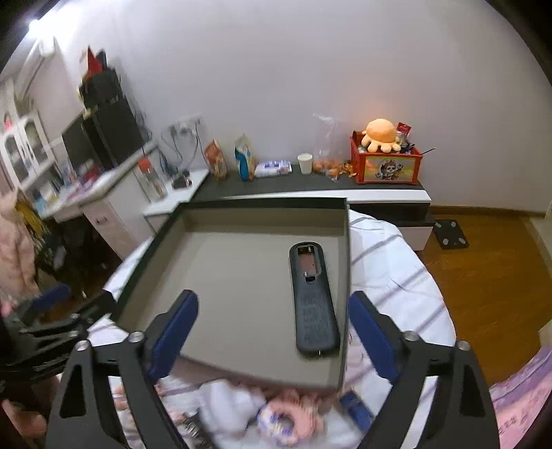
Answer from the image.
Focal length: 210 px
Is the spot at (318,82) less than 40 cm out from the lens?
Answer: No.
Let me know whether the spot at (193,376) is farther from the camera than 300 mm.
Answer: No.
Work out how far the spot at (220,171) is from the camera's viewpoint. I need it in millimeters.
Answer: The spot at (220,171) sits about 1130 mm away.
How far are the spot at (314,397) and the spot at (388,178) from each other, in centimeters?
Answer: approx 96.8 cm
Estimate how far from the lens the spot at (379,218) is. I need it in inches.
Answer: Looks like 35.1 in.
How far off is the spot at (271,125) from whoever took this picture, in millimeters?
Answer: It's about 991 mm away.
